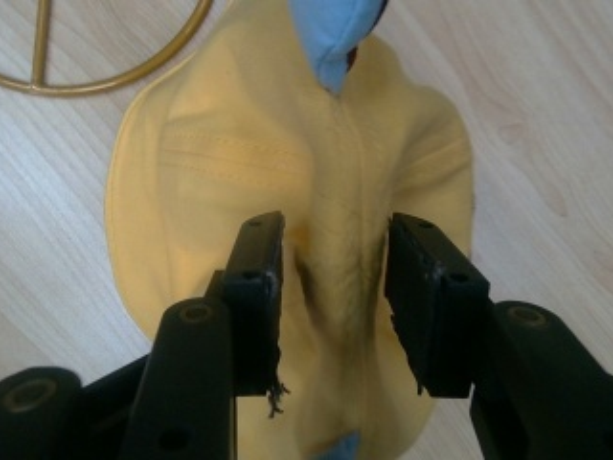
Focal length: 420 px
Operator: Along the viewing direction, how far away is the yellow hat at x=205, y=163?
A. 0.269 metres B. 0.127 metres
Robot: B
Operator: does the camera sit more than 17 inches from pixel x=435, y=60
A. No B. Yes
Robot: A
